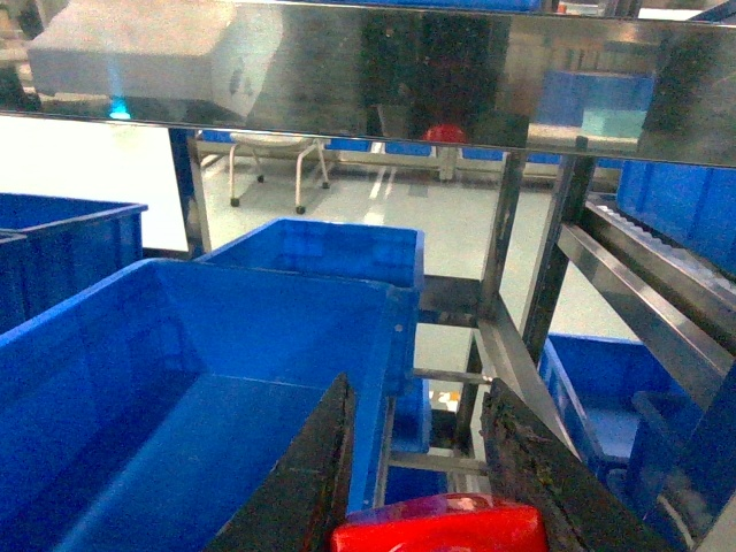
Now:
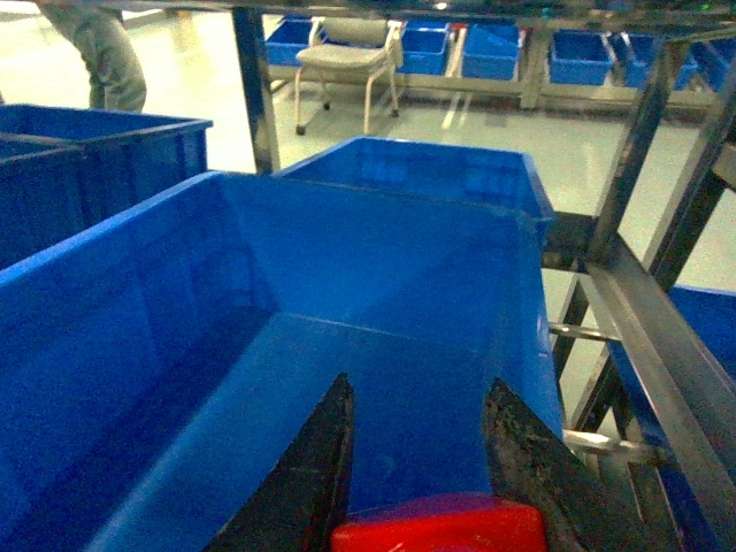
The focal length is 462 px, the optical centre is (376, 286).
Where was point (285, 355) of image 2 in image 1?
[210, 409]
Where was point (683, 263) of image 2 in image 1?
[549, 317]
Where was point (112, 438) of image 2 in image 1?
[55, 486]
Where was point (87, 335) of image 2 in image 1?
[41, 397]
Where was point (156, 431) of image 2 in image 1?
[96, 478]
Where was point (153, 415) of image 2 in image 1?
[92, 465]
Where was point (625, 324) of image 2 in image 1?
[500, 369]
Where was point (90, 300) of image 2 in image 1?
[45, 368]
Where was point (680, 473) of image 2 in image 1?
hidden
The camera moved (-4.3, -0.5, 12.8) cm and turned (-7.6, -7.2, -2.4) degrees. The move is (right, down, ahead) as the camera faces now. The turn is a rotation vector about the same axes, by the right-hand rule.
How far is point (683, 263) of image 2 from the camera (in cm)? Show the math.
Same point in image 1: (549, 317)
Lens distortion: small
Without the rotation = (549, 317) rotated by (7.6, 7.2, 2.4) degrees = (618, 264)
Shift in x = 618 − 683 = -65 px
Pixels from centre = 618 − 376 = 242 px
Depth = (focal length × move right − pixels from centre × move ahead) / shift = (462 × (-4.3) − 242 × 12.8) / (-65) = (-1986.6 − 3097.6) / (-65) = -5084.2 / (-65) = 78.2 cm
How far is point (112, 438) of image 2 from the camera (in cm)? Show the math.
Same point in image 1: (55, 486)
Lens distortion: small
Without the rotation = (55, 486) rotated by (7.6, 7.2, 2.4) degrees = (140, 395)
Shift in y = 395 − 438 = -43 px
Pixels from centre = 395 − 286 = 109 px
Depth = (focal length × move down − pixels from centre × move ahead) / shift = (462 × (-0.5) − 109 × 12.8) / (-43) = (-231 − 1395.2) / (-43) = -1626.2 / (-43) = 37.8 cm
